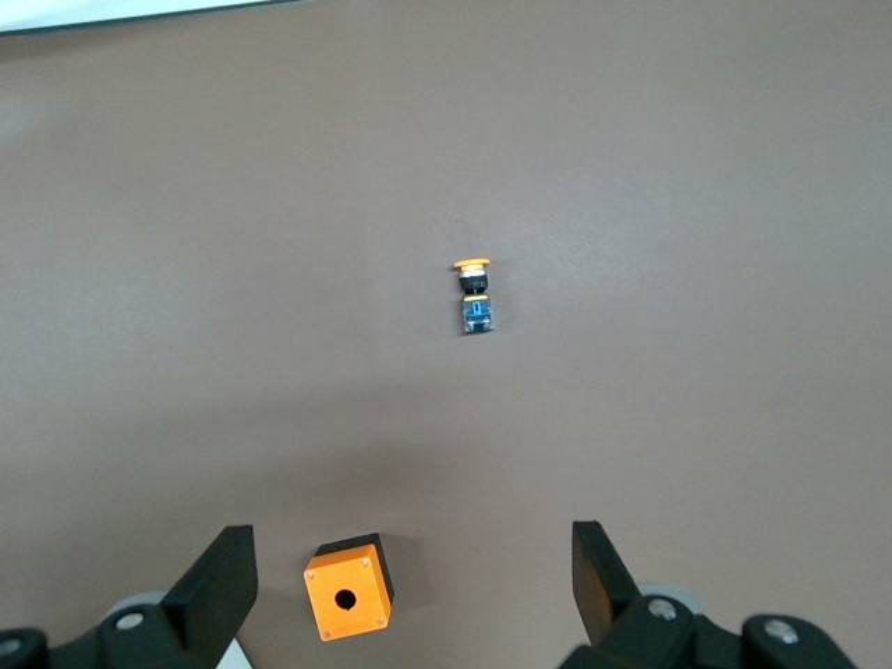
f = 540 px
Exercise: find the lateral displacement from the fingertips to the orange box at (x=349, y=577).
(a) left: 89 millimetres
(b) right: 89 millimetres
(a)
What distance is the orange box from the camera at?
(a) 551 millimetres
(b) 990 millimetres
(a)
